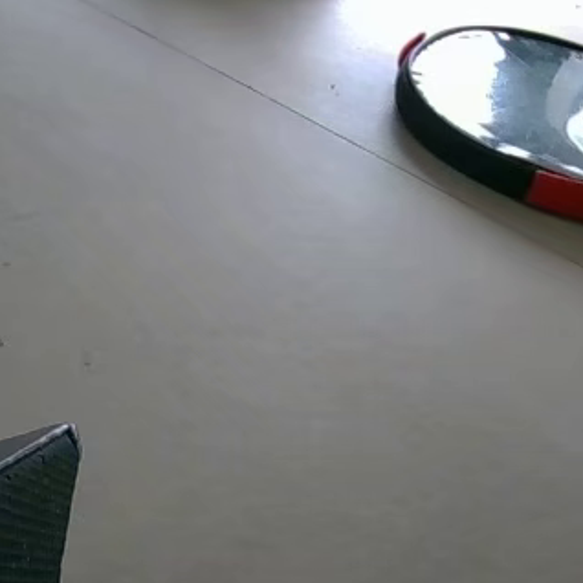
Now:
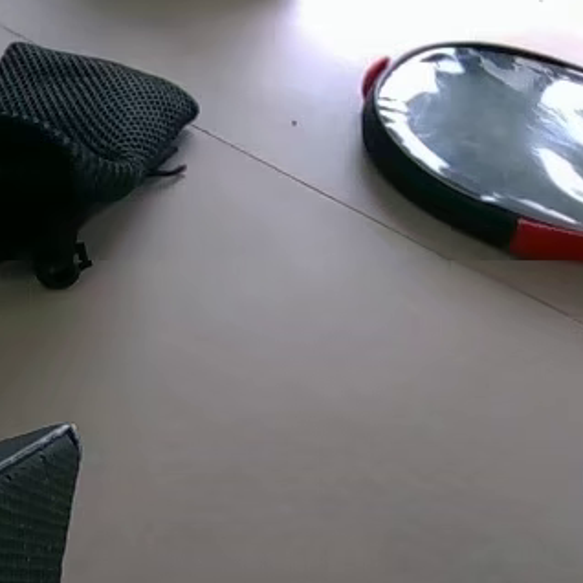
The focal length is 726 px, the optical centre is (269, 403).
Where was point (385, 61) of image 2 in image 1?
[421, 36]
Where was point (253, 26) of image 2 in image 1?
[300, 8]
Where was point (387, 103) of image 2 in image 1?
[419, 71]
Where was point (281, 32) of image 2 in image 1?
[325, 14]
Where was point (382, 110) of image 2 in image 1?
[414, 75]
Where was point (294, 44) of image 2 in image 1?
[336, 25]
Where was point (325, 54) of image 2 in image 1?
[364, 34]
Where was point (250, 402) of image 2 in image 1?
[273, 296]
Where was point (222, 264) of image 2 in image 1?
[256, 190]
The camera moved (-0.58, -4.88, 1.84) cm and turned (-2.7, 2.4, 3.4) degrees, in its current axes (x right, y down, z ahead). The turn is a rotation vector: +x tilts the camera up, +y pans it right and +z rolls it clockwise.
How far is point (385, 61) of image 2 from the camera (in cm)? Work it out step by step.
Same point in image 1: (421, 36)
Lens distortion: small
Without the rotation = (421, 36) rotated by (2.7, -2.4, -3.4) degrees = (370, -13)
Shift in y = -13 - 61 = -74 px
Pixels from centre = -13 - 403 = -416 px
Depth = (focal length * move down - pixels from centre * move ahead) / shift = (726 * (-4.88) - (-416) * 1.84) / (-74) = (-3542.88 - (-765.44)) / (-74) = -2777.44 / (-74) = 37.5 cm
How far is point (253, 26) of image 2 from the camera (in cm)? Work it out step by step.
Same point in image 1: (300, 8)
Lens distortion: small
Without the rotation = (300, 8) rotated by (2.7, -2.4, -3.4) degrees = (245, -38)
Shift in y = -38 - 26 = -64 px
Pixels from centre = -38 - 403 = -441 px
Depth = (focal length * move down - pixels from centre * move ahead) / shift = (726 * (-4.88) - (-441) * 1.84) / (-64) = (-3542.88 - (-811.44)) / (-64) = -2731.44 / (-64) = 42.7 cm
